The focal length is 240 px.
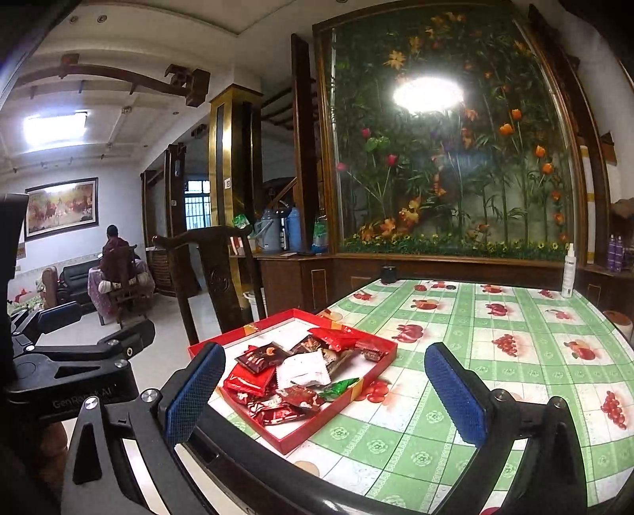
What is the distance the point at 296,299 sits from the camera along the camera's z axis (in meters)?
1.81

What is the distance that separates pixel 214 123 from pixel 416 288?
260.3cm

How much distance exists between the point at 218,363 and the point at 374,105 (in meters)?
1.84

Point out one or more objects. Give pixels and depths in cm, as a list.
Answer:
- snacks (289, 372): 31.5 cm
- counter (495, 357): 32.8 cm
- dark wooden chair (218, 273): 81.0 cm

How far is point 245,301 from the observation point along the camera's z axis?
89.51 inches

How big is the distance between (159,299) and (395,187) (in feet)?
12.37

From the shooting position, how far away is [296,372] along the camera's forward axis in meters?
0.31

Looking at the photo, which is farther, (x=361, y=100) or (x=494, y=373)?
(x=361, y=100)

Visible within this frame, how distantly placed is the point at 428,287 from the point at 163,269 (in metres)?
4.12

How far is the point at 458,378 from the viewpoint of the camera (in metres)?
0.08

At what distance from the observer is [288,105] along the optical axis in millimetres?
3210

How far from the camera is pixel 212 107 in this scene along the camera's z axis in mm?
2067

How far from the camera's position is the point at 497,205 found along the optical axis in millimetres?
1190

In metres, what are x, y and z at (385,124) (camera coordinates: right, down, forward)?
(0.426, -1.010, 1.408)

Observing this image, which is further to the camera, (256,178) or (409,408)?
(256,178)

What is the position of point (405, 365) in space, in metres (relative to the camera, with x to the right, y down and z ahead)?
(0.135, 0.153, 0.364)

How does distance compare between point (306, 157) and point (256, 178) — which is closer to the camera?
point (306, 157)

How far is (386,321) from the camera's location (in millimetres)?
545
